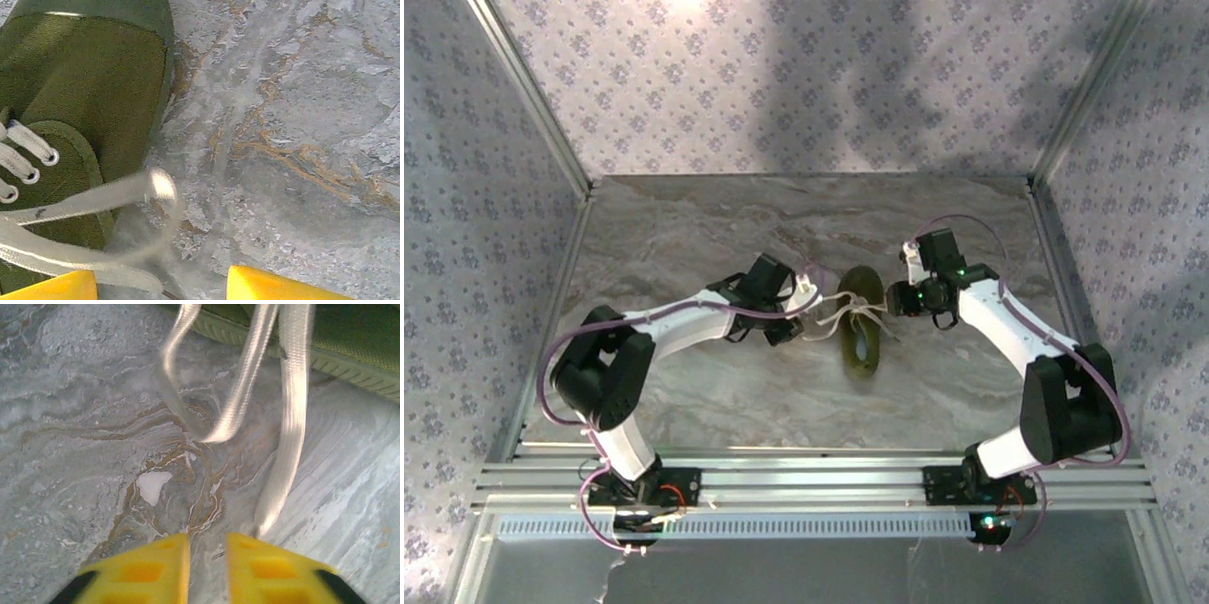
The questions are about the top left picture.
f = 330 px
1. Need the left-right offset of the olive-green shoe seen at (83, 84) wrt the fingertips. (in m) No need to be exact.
left: 0.04
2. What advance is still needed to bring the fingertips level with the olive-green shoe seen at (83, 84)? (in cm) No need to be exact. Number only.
8
